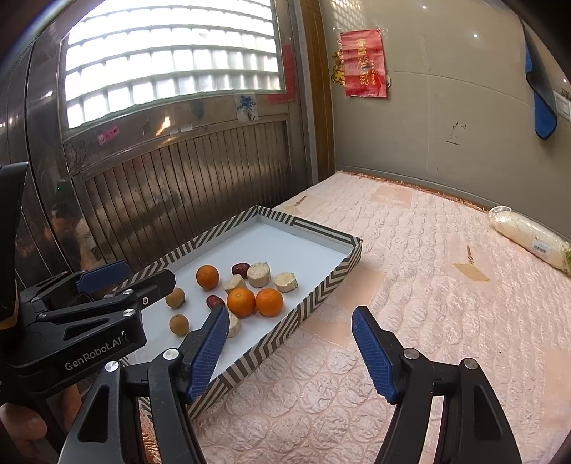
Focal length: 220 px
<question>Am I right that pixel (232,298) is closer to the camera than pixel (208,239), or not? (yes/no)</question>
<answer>yes</answer>
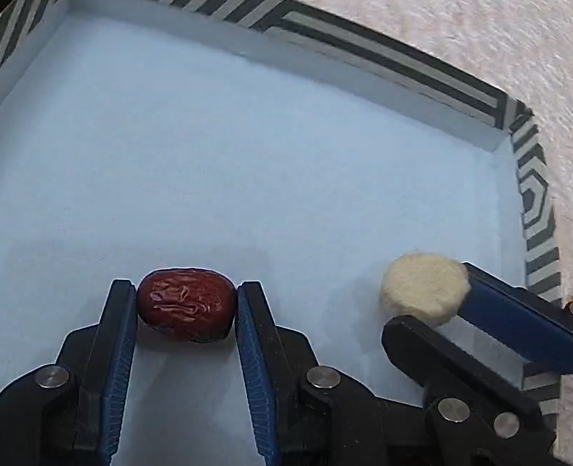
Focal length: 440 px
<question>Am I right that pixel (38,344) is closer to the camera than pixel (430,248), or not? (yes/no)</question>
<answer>yes</answer>
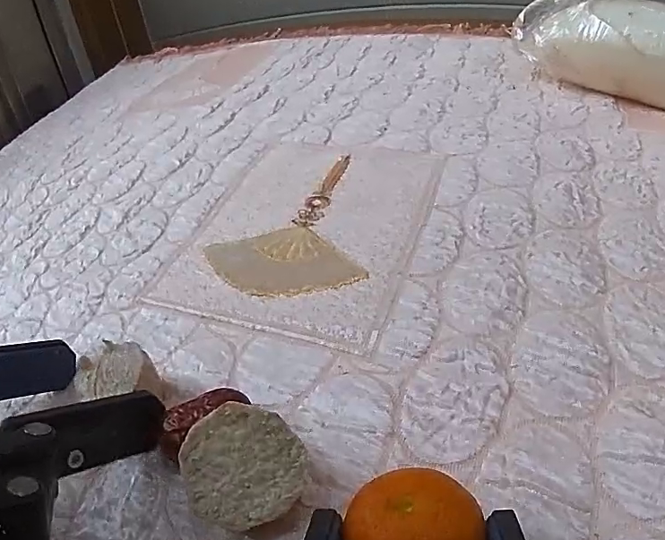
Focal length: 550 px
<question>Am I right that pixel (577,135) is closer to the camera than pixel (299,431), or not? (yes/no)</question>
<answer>no</answer>
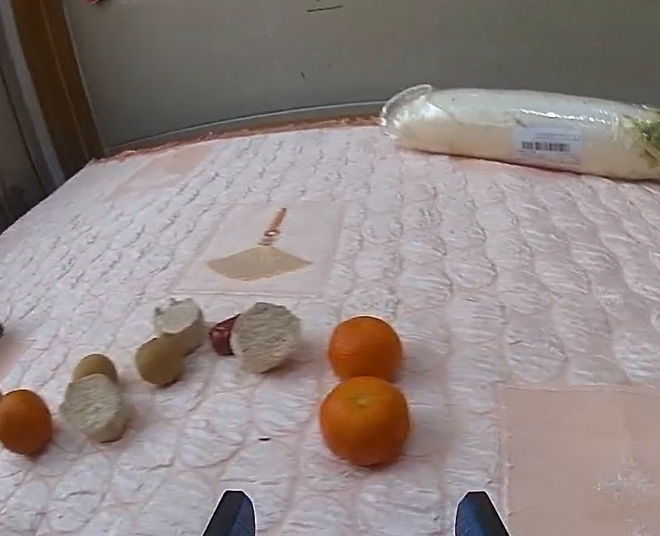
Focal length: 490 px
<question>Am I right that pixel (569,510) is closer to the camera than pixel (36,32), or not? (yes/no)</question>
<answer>yes</answer>
